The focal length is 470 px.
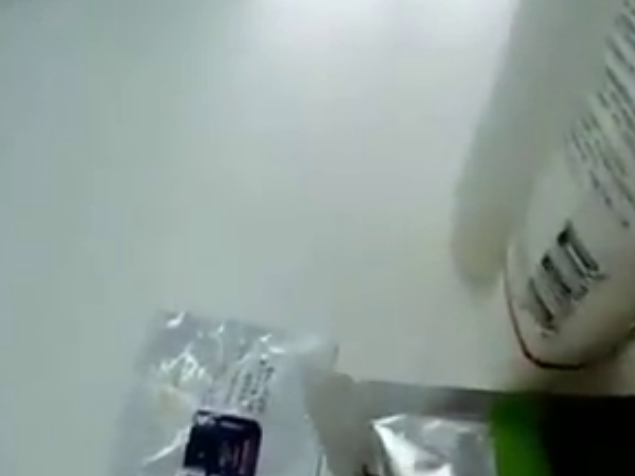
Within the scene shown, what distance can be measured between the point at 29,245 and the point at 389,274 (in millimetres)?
155

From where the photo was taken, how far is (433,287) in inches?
6.38

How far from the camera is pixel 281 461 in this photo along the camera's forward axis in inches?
4.83

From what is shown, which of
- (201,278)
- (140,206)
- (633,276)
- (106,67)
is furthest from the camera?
(106,67)

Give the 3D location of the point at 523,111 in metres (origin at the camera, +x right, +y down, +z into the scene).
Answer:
(0.052, -0.035, 0.110)

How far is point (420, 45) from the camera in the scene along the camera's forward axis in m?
0.284

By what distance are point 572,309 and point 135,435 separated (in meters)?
0.128

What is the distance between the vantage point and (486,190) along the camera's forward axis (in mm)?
140

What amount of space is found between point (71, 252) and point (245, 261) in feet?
0.251

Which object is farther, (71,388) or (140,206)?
(140,206)

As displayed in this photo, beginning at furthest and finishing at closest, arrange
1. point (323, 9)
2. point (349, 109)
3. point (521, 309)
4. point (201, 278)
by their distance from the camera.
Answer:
1. point (323, 9)
2. point (349, 109)
3. point (201, 278)
4. point (521, 309)

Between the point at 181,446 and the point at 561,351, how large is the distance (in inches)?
4.34

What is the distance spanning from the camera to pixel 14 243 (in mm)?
180

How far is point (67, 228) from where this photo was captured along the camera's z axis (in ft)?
0.604

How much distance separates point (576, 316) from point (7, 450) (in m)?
0.177

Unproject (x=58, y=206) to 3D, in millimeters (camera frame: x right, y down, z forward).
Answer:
(-120, -19, 193)

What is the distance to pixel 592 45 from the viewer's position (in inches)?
3.12

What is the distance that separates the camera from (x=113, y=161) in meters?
0.210

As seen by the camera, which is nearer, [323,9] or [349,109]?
[349,109]

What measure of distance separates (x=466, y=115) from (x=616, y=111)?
0.553 ft

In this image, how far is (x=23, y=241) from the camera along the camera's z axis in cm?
18.1

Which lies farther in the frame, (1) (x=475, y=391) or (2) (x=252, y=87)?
(2) (x=252, y=87)

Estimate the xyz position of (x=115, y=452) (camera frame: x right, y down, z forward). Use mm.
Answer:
(-65, 63, 124)
